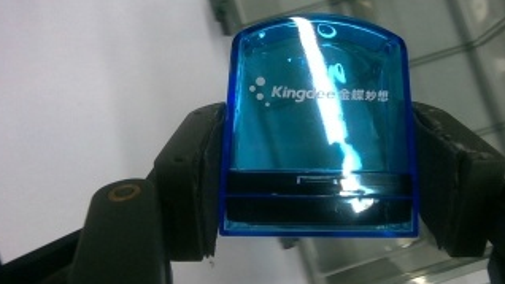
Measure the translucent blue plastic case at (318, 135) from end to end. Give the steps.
True size ≈ 5.2 cm
Opposite edges: (318, 15), (318, 235)
Size in pixels = 235 - 15 = 220 px
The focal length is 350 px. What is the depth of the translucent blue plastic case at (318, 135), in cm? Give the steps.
Depth = focal length * true size / size in pixels = 350 * 5.2 / 220 = 8.3 cm
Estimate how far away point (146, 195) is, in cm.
6.9
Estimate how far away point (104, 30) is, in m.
0.204
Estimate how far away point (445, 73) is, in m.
0.192
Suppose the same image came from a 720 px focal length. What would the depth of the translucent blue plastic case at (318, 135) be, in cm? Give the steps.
Depth = focal length * true size / size in pixels = 720 * 5.2 / 220 = 17.0 cm
